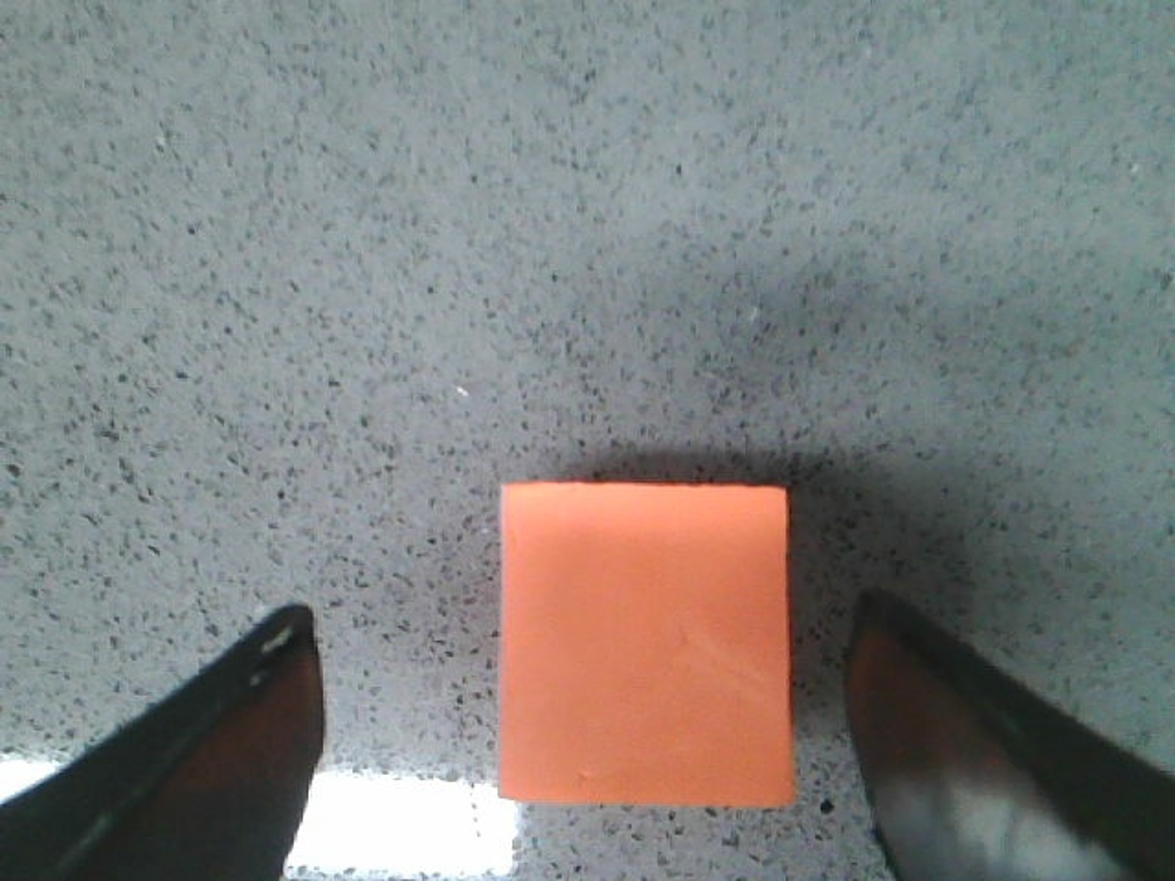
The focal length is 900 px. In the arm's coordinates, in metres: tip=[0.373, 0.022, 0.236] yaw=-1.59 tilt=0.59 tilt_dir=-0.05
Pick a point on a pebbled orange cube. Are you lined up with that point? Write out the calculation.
Pebbled orange cube: at (643, 696)
Going straight down, the gripper lands at: (597, 655)
Error right in the picture ≈ 0.009 m
Error up in the picture ≈ -0.008 m
Picture right, in the arm's axes = (cos(yaw), sin(yaw)) = (cos(-1.59), sin(-1.59)) = (-0.019, -1.000)
Picture up, in the arm's axes = (-sin(yaw), cos(yaw)) = (1.000, -0.019)
Move = error right × picture right + error up × picture up = 0.009 × (-0.019, -1.000) + (-0.008) × (1.000, -0.019) = (-0.008, -0.009) m
New position = tip + move = (0.373, 0.022) + (-0.008, -0.009) = (0.365, 0.013) m
Length of the move = √((-0.008)² + (-0.009)²) = 0.012 m
Lined up (within 0.02 m)? 0.012 < 0.02, so yes
